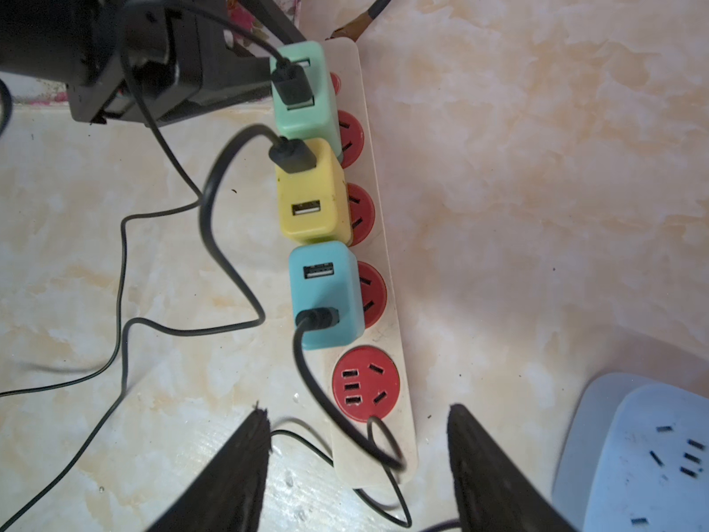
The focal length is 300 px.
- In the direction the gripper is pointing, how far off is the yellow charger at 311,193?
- 6.3 centimeters
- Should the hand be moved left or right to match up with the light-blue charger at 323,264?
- left
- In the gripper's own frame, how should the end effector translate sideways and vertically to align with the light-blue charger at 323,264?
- left: 1.5 centimeters, up: 2.9 centimeters
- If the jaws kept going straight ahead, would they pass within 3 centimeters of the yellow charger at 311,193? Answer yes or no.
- no
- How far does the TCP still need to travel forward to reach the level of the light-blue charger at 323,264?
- 4.7 centimeters
